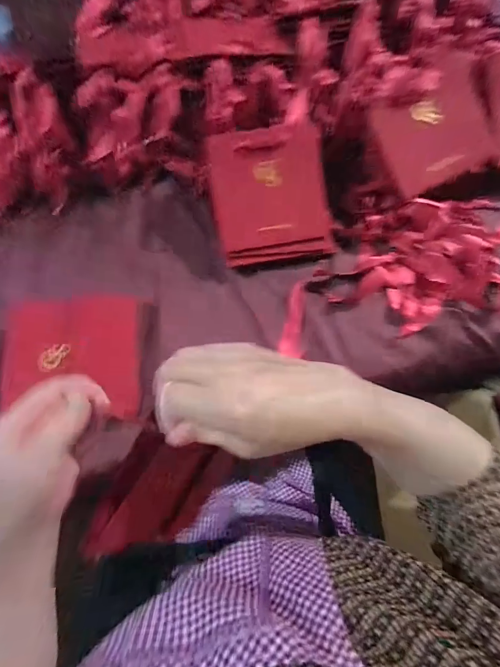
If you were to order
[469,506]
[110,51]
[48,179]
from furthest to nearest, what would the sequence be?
1. [48,179]
2. [110,51]
3. [469,506]

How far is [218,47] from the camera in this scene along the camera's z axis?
0.442 metres

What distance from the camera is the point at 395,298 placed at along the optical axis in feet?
1.436

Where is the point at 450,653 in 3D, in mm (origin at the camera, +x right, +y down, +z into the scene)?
(109, 173, 180)

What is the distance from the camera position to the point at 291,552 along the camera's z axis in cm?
29.6

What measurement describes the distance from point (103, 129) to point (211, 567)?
52.3 cm

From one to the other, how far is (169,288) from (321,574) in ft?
1.090

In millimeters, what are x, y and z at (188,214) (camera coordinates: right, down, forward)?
(-89, -171, 477)

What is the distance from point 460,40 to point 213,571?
2.253 feet

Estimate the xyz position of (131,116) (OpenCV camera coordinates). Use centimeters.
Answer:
(-15.6, -28.5, 43.7)

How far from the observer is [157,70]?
0.423 meters

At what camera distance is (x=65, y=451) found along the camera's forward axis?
0.765ft

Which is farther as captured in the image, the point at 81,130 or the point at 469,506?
the point at 81,130

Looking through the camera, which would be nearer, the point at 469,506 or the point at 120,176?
the point at 469,506

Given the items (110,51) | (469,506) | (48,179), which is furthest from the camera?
(48,179)

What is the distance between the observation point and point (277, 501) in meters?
0.499

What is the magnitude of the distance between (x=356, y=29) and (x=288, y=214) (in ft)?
0.920

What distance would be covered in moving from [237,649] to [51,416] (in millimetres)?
195

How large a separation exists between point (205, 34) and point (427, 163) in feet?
1.161

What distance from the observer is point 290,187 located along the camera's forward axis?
0.435 metres

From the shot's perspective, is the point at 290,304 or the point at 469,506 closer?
the point at 469,506

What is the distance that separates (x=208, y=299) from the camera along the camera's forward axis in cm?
42.6

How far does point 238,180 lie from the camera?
430 millimetres
